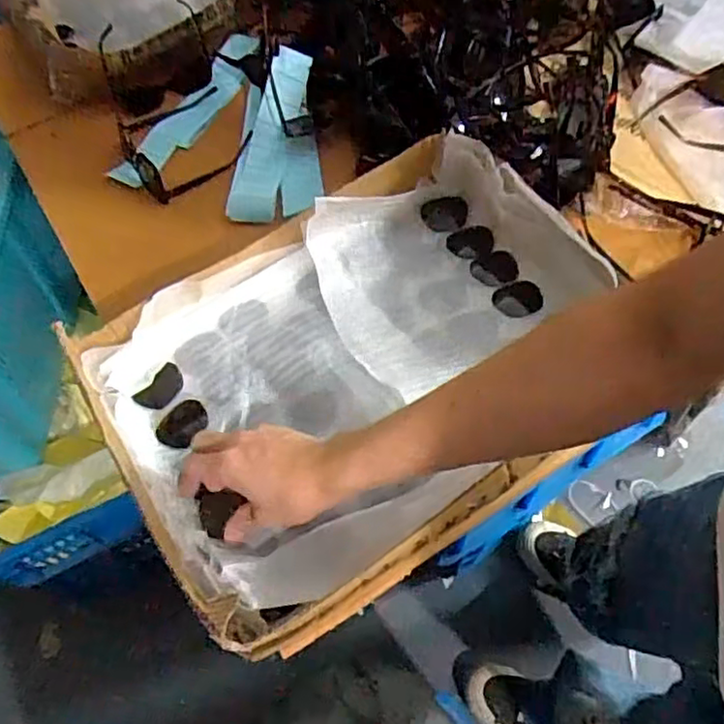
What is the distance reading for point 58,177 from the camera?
0.83m

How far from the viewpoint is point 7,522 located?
1002mm

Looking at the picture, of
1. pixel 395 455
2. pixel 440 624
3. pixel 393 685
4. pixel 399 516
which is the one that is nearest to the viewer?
pixel 395 455

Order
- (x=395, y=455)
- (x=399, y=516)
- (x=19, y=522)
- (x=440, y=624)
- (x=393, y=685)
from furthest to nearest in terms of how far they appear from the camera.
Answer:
(x=440, y=624)
(x=19, y=522)
(x=393, y=685)
(x=399, y=516)
(x=395, y=455)

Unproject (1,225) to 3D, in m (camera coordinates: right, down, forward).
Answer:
(-0.520, -0.197, 0.943)

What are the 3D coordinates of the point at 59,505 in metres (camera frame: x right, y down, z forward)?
(-0.456, 0.217, 0.986)

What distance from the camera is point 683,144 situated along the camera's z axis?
2.557 ft

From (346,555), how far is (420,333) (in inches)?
8.95

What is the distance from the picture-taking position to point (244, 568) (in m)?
0.51

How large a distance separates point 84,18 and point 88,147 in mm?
196

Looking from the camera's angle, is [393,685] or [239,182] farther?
[239,182]

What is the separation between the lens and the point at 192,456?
0.53 meters

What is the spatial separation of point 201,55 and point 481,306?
51.2 cm

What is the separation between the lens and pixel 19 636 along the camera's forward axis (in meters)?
1.28

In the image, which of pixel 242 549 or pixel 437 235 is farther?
pixel 437 235

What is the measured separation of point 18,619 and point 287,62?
3.797 ft

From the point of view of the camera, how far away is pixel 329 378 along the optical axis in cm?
61.5

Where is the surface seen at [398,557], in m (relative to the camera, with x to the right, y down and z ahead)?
(0.027, 0.143, 0.480)

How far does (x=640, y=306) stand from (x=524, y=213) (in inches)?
11.61

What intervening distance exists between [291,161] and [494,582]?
0.90 m

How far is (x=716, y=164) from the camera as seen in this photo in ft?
2.50

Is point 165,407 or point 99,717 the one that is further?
point 99,717

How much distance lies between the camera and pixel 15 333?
3.216 ft
